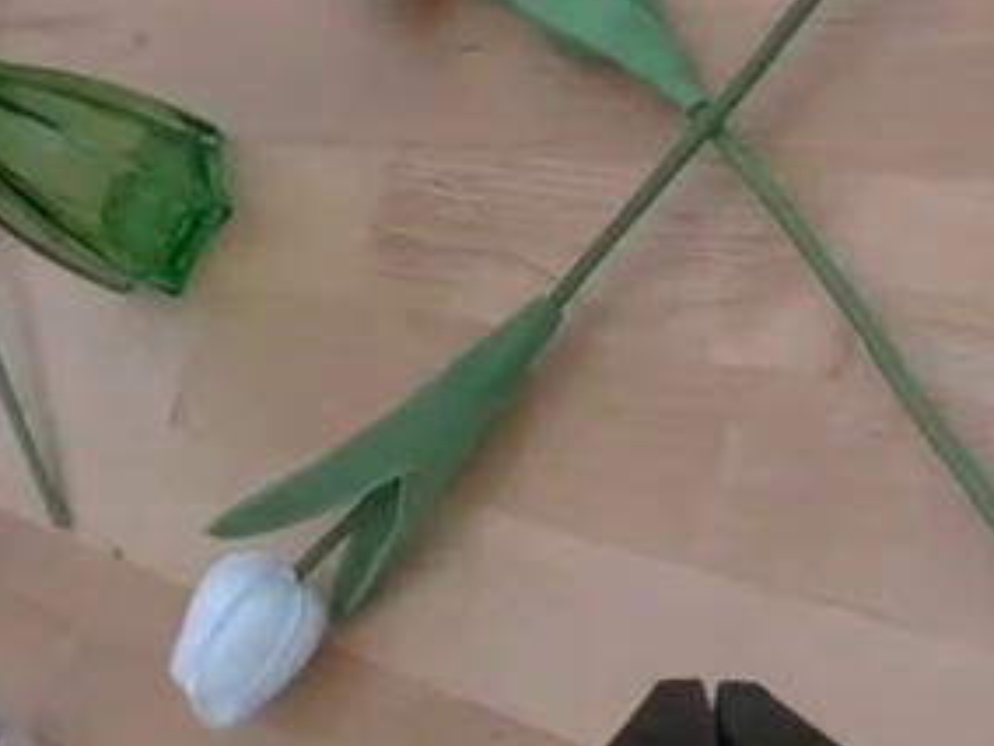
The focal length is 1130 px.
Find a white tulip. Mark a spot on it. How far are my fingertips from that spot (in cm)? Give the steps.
Where the fingertips would meet: pixel (717, 716), depth ≈ 10.9 cm
White tulip: pixel (257, 621), depth ≈ 28.7 cm
Ahead = object depth − fingertip depth = 28.7 − 10.9 = 17.8 cm
Right of the fingertips ≈ -9.9 cm
Down from the fingertips ≈ 0.6 cm
Total distance = √(ahead² + right² + down²) = √(17.8² + (-9.9)² + 0.6²) = 20.4 cm
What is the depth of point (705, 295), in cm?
26.7
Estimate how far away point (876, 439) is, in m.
0.239
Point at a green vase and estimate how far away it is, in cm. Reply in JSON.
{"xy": [68, 152], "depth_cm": 32.8}
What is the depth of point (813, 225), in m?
0.255
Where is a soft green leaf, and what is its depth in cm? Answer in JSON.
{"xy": [411, 446], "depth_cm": 27.9}
